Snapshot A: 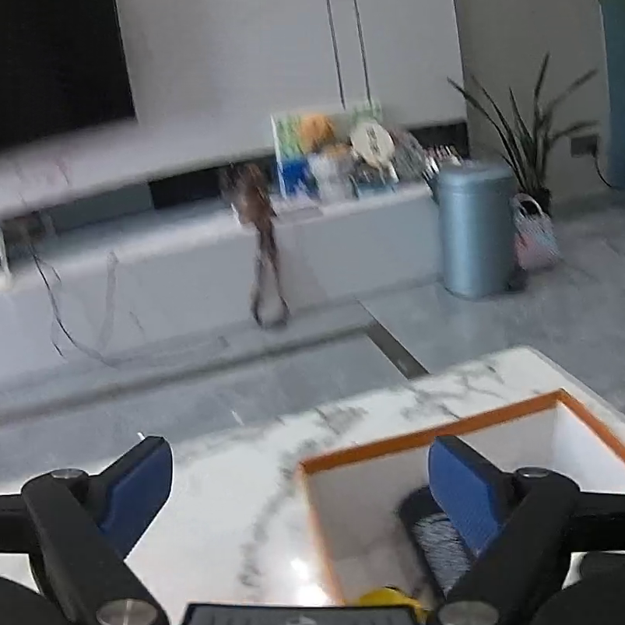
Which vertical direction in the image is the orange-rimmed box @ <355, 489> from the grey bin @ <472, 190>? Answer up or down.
Down.

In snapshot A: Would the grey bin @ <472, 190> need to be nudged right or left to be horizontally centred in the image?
Left.

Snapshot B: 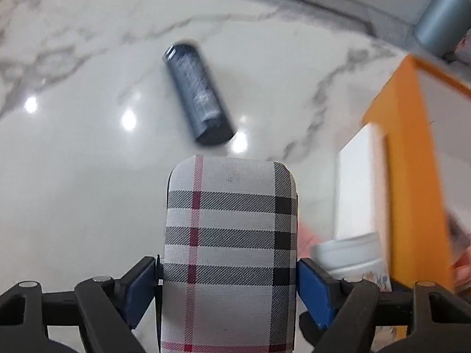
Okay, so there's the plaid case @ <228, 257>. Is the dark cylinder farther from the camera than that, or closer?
Farther.

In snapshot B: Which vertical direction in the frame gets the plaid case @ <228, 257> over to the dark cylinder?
Up.

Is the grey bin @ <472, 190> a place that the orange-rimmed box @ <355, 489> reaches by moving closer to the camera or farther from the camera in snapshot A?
Farther.

